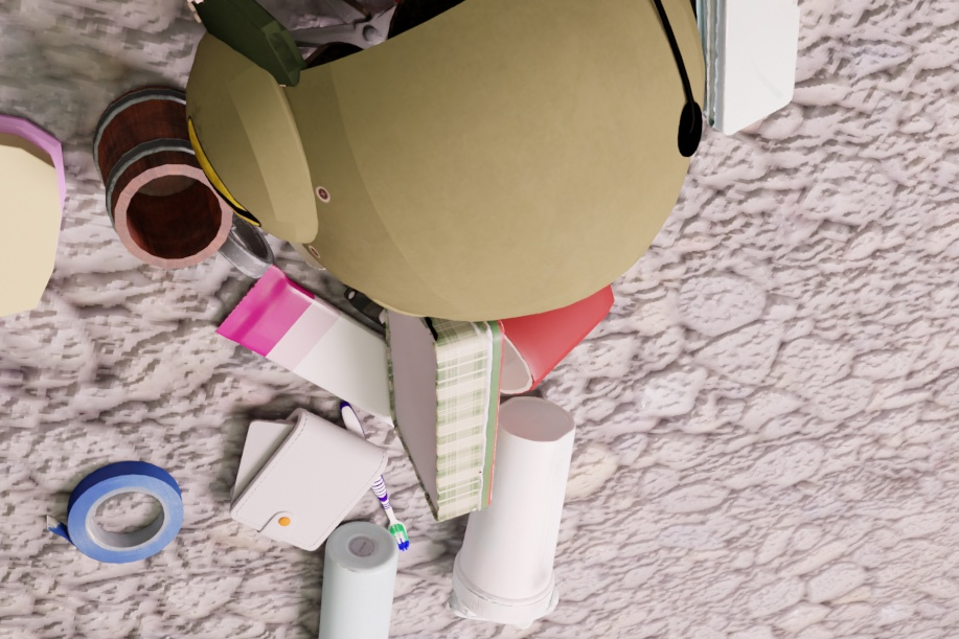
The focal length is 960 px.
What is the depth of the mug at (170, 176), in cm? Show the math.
Opposite edges: (147, 85), (256, 277)
True size across the view ≈ 13.7 cm
Size in the image = sqrt((256 - 147)^2 + (277 - 85)^2) = 221 px
Distance from the camera = focal length * true size / size in the image = 960 * 13.7 / 221 = 59.5 cm
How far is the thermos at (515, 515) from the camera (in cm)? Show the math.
Opposite edges: (530, 396), (502, 624)
True size across the view ≈ 20.7 cm
Size in the image = sqrt((530 - 502)^2 + (624 - 396)^2) = 230 px
Distance from the camera = focal length * true size / size in the image = 960 * 20.7 / 230 = 86.4 cm
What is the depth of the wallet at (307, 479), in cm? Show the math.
Opposite edges: (248, 428), (369, 489)
True size across the view ≈ 11.1 cm
Size in the image = sqrt((369 - 248)^2 + (489 - 428)^2) = 136 px
Distance from the camera = focal length * true size / size in the image = 960 * 11.1 / 136 = 78.4 cm
